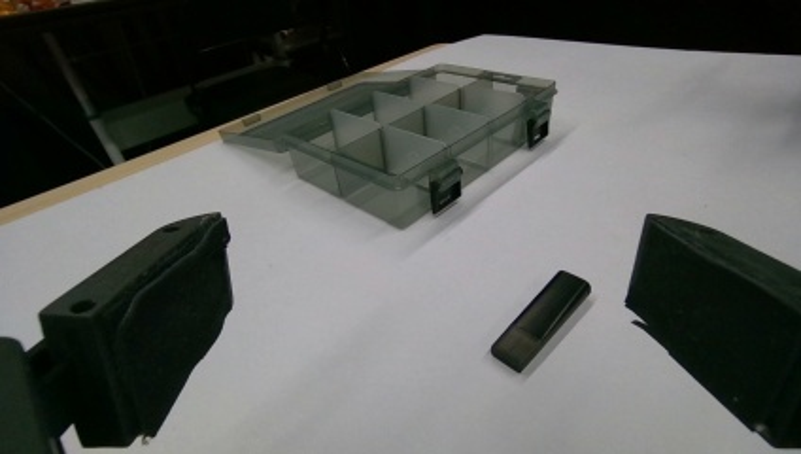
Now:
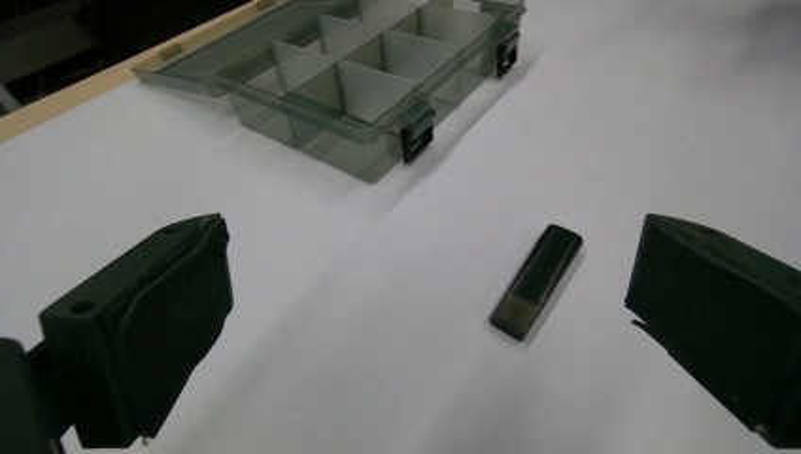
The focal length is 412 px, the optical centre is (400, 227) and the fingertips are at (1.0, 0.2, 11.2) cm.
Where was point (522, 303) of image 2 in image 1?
[523, 337]
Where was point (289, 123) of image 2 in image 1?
[336, 175]
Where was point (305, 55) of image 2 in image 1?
[356, 121]
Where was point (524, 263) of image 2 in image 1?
[530, 303]
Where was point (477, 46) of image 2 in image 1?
[507, 118]
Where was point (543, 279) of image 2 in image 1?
[547, 318]
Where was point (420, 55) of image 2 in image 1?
[456, 125]
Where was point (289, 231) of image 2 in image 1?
[321, 264]
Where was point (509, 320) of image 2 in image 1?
[508, 351]
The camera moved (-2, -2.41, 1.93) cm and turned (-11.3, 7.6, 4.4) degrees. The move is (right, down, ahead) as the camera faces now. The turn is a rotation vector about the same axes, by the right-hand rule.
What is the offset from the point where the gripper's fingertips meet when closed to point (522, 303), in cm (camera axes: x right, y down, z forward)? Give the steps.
Same point in image 1: (523, 337)
Lens distortion: small
Corrected for the turn = (523, 337) rotated by (11.3, -7.6, -4.4) degrees = (467, 244)
Disparity in y = 244 - 303 = -59 px
Pixels from centre = 244 - 227 = 17 px
Depth = (focal length * move down - pixels from centre * move ahead) / disparity = (412 * (-2.41) - 17 * 1.93) / (-59) = (-992.92 - 32.81) / (-59) = -1025.73 / (-59) = 17.4 cm
Right of the camera = (x - centre x) * depth / focal length = (522 - 400) * 17.4 / 412 = 5.2 cm
Down from the camera = (y - centre y) * depth / focal length = (303 - 227) * 17.4 / 412 = 3.2 cm
Offset = (right, down, depth) - fingertips = (5.2, 3.2, 17.4) - (1.0, 0.2, 11.2) = (4.2, 3.0, 6.2) cm
Between the fingers? no
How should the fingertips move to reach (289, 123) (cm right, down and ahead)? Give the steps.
Same point in image 1: (336, 175)
Lens distortion: small
Corrected for the turn = (336, 175) rotated by (11.3, -7.6, -4.4) degrees = (267, 94)
Disparity in y = 94 - 123 = -29 px
Pixels from centre = 94 - 227 = -133 px
Depth = (focal length * move down - pixels from centre * move ahead) / disparity = (412 * (-2.41) - (-133) * 1.93) / (-29) = (-992.92 - (-256.69)) / (-29) = -736.23 / (-29) = 25.4 cm
Right of the camera = (x - centre x) * depth / focal length = (289 - 400) * 25.4 / 412 = -6.8 cm
Down from the camera = (y - centre y) * depth / focal length = (123 - 227) * 25.4 / 412 = -6.4 cm
Offset = (right, down, depth) - fingertips = (-6.8, -6.4, 25.4) - (1.0, 0.2, 11.2) = (-7.8, -6.6, 14.2) cm
Between the fingers? no
